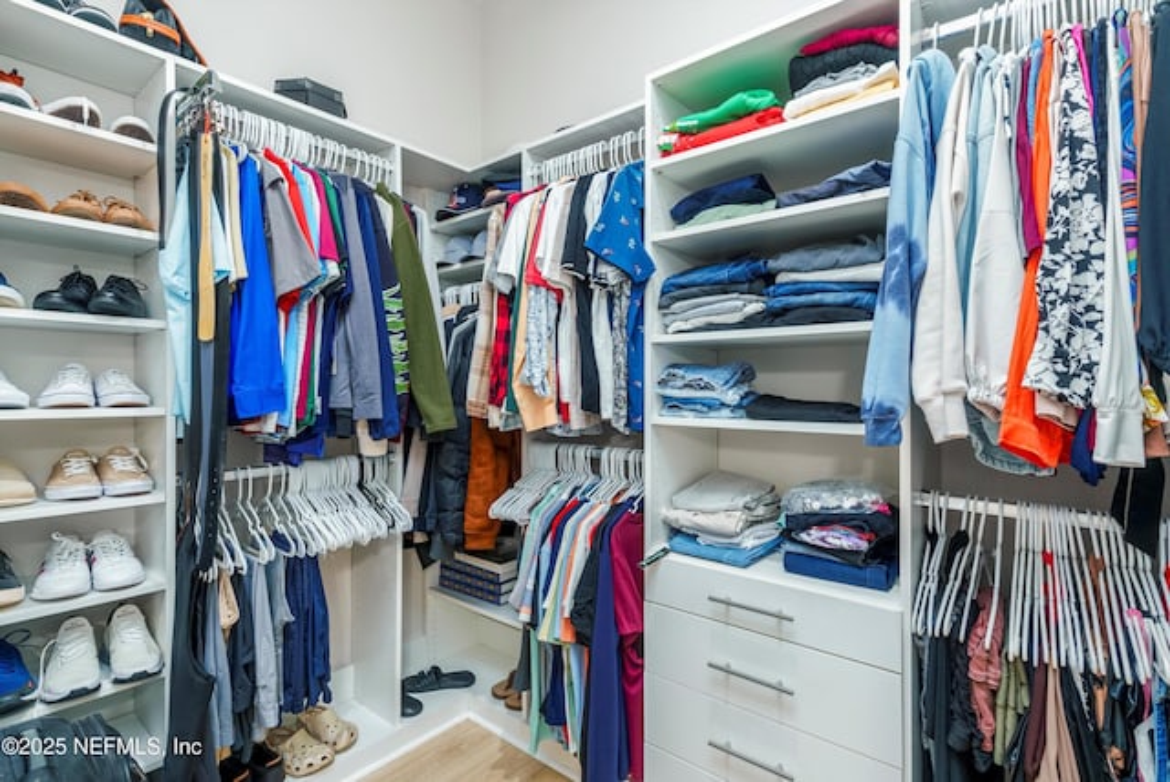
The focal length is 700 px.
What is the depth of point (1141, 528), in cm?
113.2
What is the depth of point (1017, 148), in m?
1.181
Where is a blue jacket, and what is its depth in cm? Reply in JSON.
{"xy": [905, 247], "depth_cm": 124.5}
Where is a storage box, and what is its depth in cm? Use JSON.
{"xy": [313, 95], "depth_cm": 190.9}
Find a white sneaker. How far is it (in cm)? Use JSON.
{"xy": [70, 662], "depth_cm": 145.6}
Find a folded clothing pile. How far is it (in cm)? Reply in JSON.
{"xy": [723, 121], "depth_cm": 160.4}
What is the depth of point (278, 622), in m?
1.725
